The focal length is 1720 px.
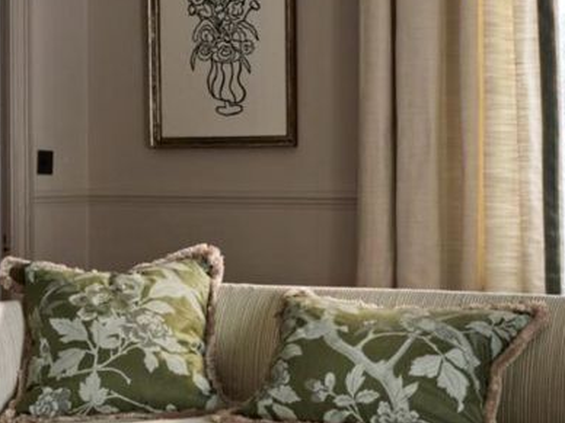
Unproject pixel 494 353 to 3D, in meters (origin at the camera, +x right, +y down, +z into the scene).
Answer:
(0.48, 0.32, 4.01)

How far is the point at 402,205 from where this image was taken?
5.88m

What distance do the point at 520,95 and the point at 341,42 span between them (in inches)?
27.8

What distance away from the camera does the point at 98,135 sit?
6660mm

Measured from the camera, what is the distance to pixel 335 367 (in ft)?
13.3

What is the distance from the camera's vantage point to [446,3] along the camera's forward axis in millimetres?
5897

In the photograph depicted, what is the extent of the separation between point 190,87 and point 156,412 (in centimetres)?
234

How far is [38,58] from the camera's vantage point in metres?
6.39

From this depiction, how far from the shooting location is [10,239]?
6278mm

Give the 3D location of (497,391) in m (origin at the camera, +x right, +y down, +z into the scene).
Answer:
(0.48, 0.41, 3.98)

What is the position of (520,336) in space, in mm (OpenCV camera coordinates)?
(534, 284, 4023)

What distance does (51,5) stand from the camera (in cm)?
649

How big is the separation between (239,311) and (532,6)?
1789 mm

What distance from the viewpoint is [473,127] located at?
5.80 m

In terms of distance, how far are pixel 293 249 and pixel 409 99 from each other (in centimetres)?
75

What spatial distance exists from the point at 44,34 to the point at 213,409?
2495 millimetres

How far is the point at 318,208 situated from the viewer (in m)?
6.21

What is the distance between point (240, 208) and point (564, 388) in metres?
2.45
